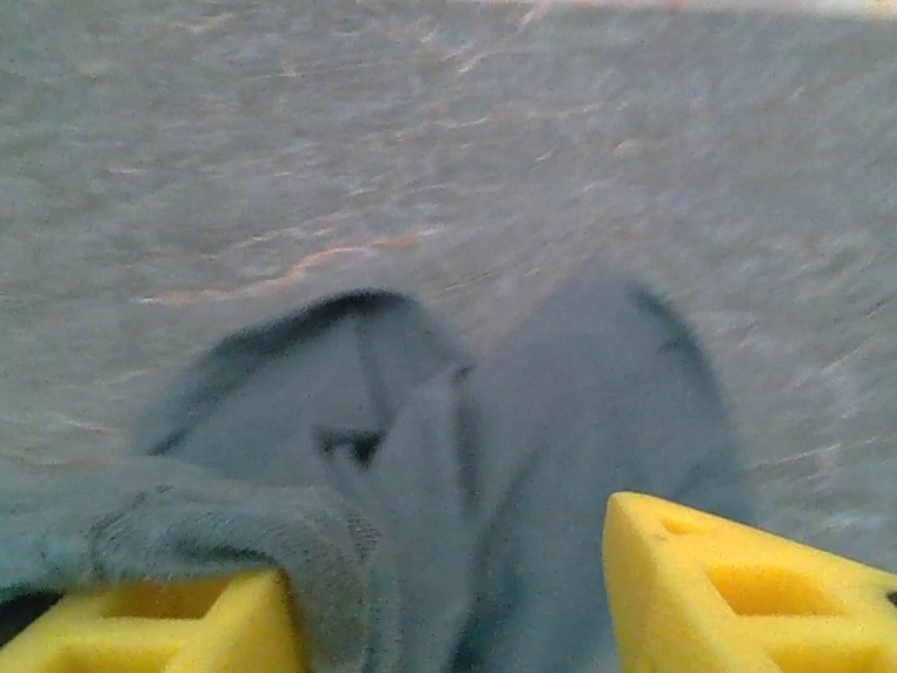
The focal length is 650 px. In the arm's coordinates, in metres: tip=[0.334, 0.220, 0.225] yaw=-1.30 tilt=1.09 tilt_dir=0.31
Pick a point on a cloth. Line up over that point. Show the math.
Cloth: pixel (594, 383)
Where the gripper would land: (505, 668)
Error right in the image ≈ 0.049 m
Error up in the image ≈ 0.124 m
Image right, in the arm's axes = (cos(yaw), sin(yaw)) = (cos(-1.30), sin(-1.30)) = (0.267, -0.964)
Image up, in the arm's axes = (-sin(yaw), cos(yaw)) = (0.964, 0.267)
Move = error right × image right + error up × image up = 0.049 × (0.267, -0.964) + 0.124 × (0.964, 0.267) = (0.133, -0.014) m
Goal = tip + move = (0.334, 0.220) + (0.133, -0.014) = (0.467, 0.206) m
Length of the move = √(0.133² + (-0.014)²) = 0.134 m
Lined up already (within 0.02 m)? 0.134 ≥ 0.02, so no
